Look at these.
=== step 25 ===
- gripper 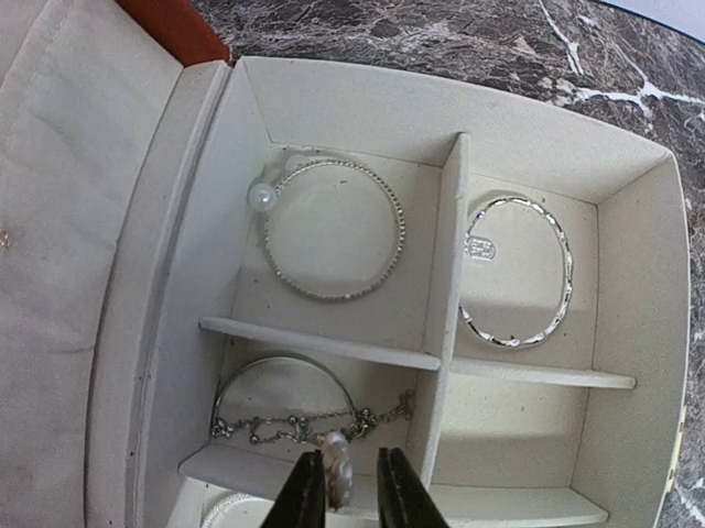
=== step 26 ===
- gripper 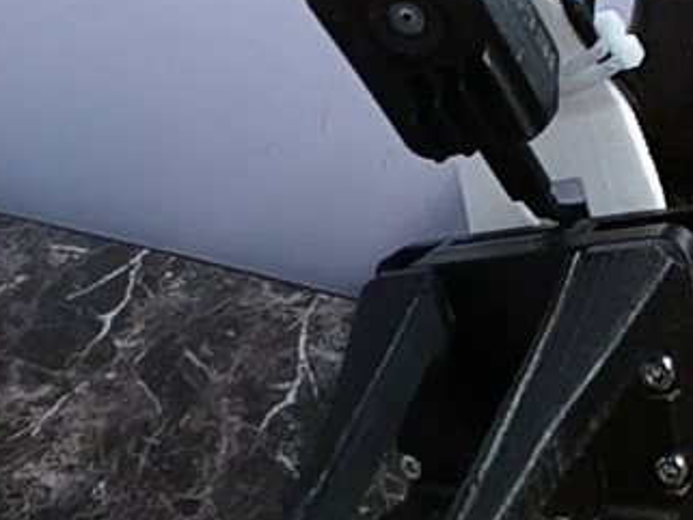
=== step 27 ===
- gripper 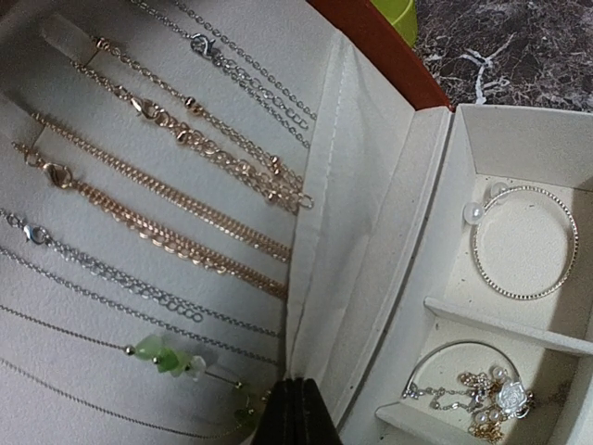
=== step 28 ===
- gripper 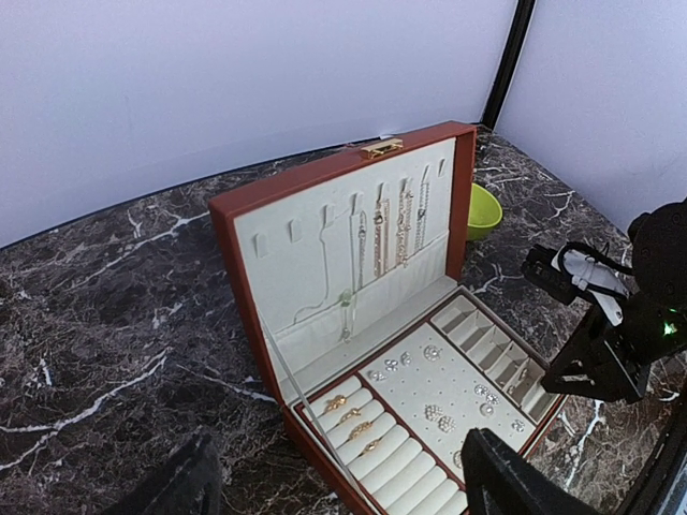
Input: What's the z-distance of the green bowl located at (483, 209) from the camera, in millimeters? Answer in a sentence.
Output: The z-distance from the camera to the green bowl located at (483, 209) is 535 millimetres.
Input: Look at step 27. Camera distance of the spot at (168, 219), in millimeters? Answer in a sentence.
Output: The spot at (168, 219) has a depth from the camera of 82 millimetres.
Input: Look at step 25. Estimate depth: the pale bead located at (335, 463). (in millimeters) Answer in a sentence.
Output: The camera sees the pale bead located at (335, 463) at a depth of 84 millimetres.
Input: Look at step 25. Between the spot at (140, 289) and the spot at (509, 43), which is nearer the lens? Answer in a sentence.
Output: Looking at the spot at (509, 43) and the spot at (140, 289), the camera sits closer to the spot at (140, 289).
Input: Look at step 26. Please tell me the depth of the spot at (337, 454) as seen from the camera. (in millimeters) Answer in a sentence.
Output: The spot at (337, 454) sits 134 millimetres from the camera.
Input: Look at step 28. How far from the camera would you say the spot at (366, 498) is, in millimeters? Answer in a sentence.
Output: The spot at (366, 498) appears at a camera distance of 228 millimetres.
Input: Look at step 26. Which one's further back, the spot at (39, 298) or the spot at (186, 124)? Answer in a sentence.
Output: Of the spot at (39, 298) and the spot at (186, 124), the more distant from the viewpoint is the spot at (186, 124).
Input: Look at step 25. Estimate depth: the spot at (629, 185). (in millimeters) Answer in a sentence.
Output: The photo places the spot at (629, 185) at a depth of 130 millimetres.
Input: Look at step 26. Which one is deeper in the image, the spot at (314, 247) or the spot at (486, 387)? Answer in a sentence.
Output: Comparing how far the spot at (486, 387) and the spot at (314, 247) are from the camera, the farther is the spot at (314, 247).
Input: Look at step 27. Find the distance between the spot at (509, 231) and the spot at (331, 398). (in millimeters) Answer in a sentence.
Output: From the spot at (509, 231) to the spot at (331, 398) it is 124 millimetres.
